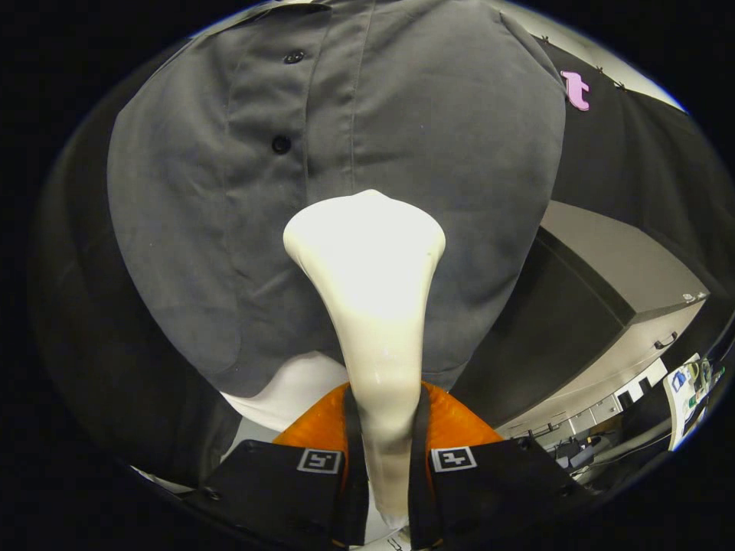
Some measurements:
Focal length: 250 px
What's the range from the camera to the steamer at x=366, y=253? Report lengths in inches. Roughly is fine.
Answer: 5 inches
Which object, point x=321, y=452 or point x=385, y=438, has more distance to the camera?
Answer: point x=385, y=438
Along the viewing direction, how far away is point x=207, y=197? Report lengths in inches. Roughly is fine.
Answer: 7 inches
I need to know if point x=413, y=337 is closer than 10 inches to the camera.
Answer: yes
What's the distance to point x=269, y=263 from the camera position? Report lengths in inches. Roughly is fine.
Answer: 8 inches
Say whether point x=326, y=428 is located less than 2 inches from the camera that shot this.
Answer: no
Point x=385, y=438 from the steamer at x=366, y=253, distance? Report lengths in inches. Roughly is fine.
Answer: 4 inches
